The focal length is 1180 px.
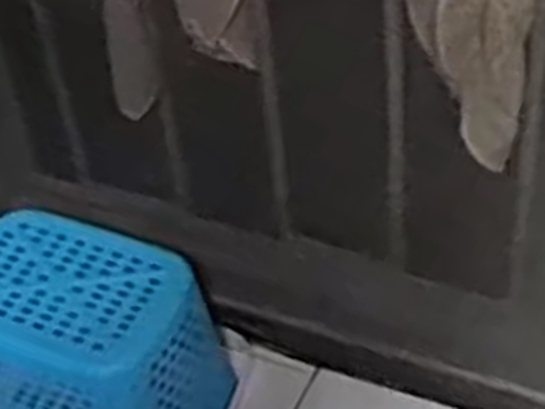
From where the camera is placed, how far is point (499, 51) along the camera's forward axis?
758mm

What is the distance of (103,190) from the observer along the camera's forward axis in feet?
3.36

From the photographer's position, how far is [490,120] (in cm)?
79.3

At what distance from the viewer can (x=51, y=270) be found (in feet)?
2.68

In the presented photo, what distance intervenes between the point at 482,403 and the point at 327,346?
126 mm

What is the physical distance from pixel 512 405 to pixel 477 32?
10.91 inches

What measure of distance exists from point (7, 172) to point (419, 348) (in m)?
0.38

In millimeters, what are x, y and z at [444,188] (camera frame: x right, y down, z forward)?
(131, -12, 894)

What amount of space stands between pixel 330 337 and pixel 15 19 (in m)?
0.36

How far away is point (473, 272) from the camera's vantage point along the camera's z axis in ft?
2.99

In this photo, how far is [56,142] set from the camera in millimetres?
1011

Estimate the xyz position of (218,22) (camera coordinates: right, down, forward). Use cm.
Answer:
(-4.1, -13.8, 89.6)

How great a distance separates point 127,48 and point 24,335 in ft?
0.78

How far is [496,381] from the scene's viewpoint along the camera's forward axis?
85.5 cm

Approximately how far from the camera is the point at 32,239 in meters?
0.83

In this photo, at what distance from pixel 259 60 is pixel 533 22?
0.24m

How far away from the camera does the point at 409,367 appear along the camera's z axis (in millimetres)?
887

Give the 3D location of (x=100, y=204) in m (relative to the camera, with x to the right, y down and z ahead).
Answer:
(-0.148, 0.000, 1.019)
